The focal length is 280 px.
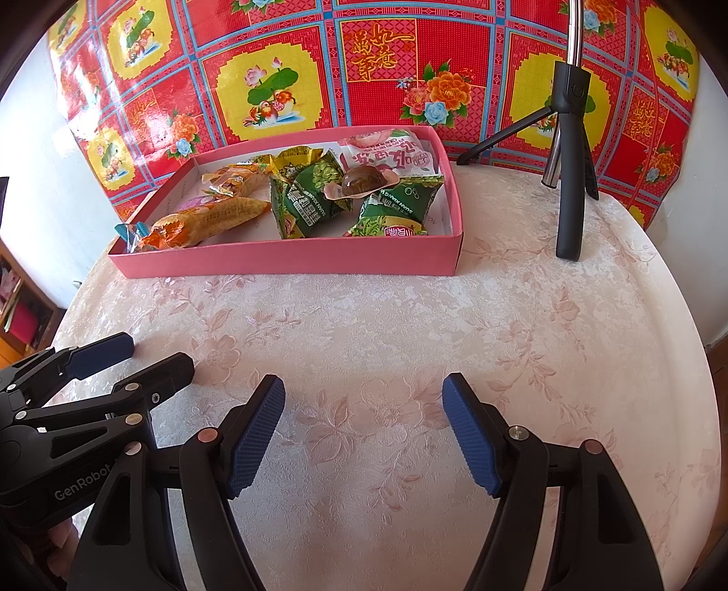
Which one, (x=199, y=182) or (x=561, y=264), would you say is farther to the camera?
(x=199, y=182)

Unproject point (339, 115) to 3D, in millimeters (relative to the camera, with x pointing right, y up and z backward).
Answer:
(-25, 186, -228)

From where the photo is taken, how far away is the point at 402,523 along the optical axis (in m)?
0.09

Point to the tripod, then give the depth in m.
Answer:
(568, 182), 0.145 m

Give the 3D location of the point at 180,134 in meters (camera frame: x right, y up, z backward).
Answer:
(-0.223, 0.207, -0.236)

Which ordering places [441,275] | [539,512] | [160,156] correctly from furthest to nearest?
[160,156] > [441,275] > [539,512]

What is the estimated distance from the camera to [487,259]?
166 millimetres

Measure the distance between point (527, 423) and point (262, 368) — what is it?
13.3 cm

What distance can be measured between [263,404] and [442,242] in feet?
0.36

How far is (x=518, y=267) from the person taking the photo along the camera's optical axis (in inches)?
6.29

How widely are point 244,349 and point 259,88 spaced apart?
0.823 ft

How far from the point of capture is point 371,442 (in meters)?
0.11

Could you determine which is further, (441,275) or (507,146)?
(507,146)

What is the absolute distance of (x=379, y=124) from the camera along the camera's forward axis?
0.23 metres

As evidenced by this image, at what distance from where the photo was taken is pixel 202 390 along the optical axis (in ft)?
0.42

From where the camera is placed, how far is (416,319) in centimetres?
14.4

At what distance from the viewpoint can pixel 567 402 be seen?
10.8 cm

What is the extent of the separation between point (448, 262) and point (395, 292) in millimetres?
35
